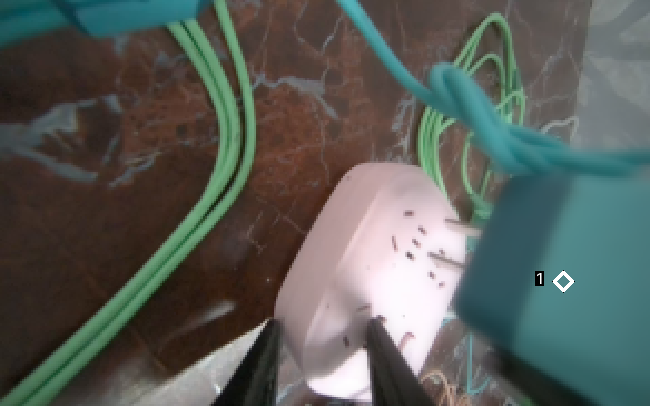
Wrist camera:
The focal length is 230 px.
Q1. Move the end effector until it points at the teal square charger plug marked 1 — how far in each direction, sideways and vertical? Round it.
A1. 5 centimetres right / 6 centimetres up

